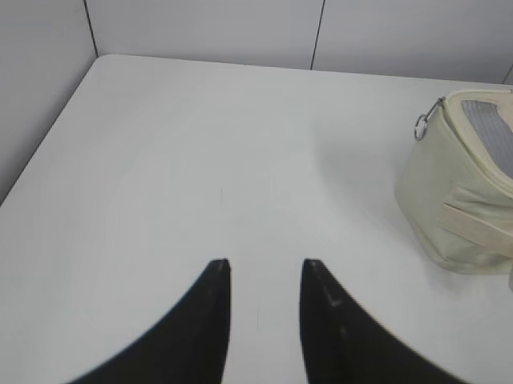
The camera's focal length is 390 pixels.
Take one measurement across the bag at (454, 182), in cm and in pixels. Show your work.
Real size ~ 16.9 cm
Edge pixels: (454, 92), (454, 272)
Apparent size = 272 - 92 = 180 px
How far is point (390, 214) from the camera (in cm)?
42.5
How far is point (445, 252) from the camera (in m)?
0.368
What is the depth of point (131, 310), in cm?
32.5
